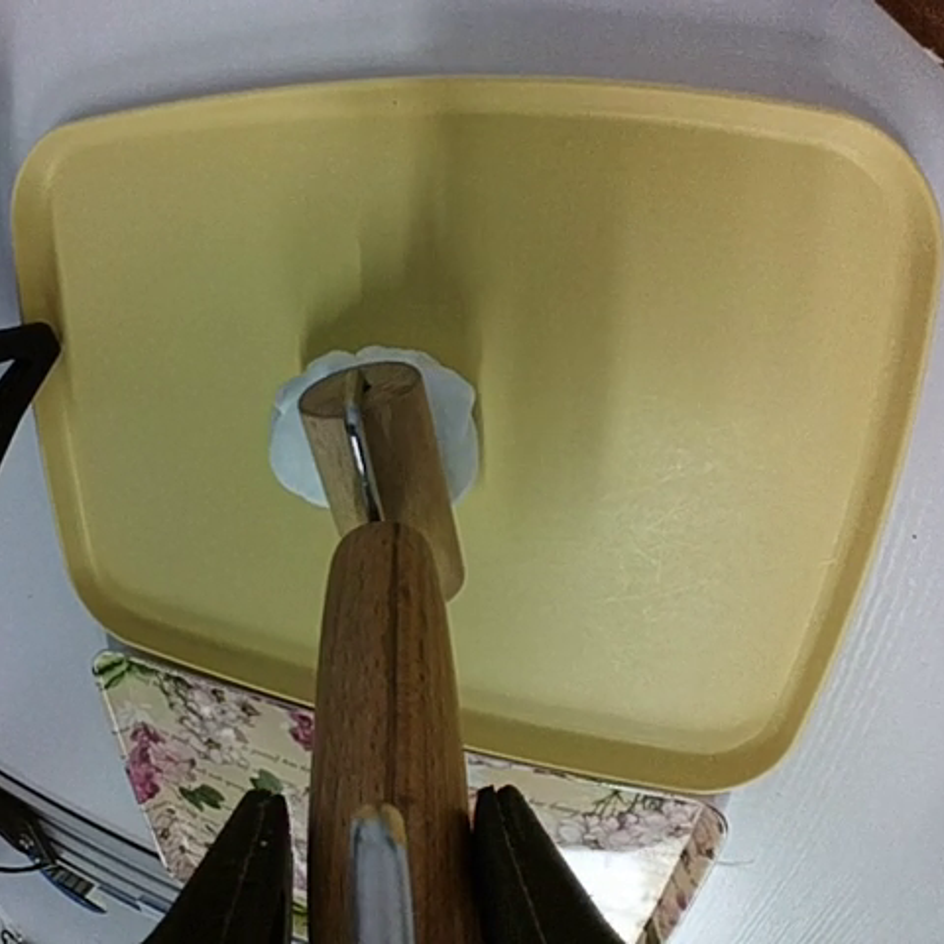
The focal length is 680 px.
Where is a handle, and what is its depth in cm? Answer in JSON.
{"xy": [386, 736], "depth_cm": 9.0}
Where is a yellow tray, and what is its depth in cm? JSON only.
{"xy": [677, 286], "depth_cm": 16.7}
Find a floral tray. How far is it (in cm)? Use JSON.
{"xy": [201, 738], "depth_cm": 31.6}
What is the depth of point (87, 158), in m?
0.217
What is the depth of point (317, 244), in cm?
19.9
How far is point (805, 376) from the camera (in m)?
0.161
